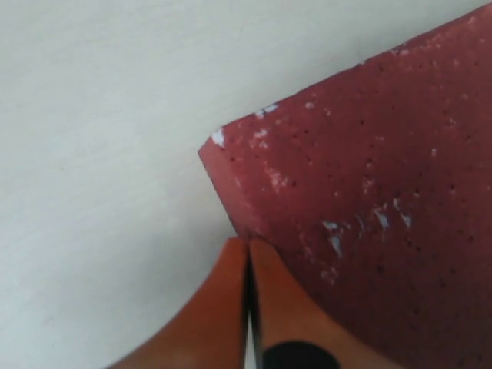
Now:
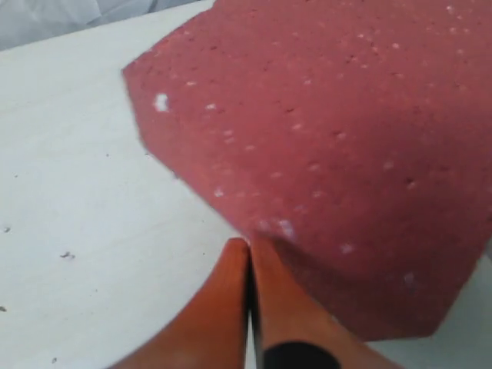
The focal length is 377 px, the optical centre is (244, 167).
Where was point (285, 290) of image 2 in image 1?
on the gripper
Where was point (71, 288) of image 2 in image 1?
out of view
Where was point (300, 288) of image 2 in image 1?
on the gripper
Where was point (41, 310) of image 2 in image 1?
out of view
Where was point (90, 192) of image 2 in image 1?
out of view
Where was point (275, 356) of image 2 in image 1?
on the gripper
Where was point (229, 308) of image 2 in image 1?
on the gripper
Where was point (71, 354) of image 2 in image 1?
out of view
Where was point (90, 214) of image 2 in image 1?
out of view
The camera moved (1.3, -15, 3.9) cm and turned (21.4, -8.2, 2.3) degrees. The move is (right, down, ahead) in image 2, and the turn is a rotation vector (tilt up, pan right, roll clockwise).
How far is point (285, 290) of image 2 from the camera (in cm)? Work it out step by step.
Match in image 1: it moves with the camera, so can't triangulate
Estimated depth ≈ 8.4 cm
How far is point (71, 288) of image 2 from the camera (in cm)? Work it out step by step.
Match in image 1: out of view, so can't triangulate
Estimated depth ≈ 18.1 cm
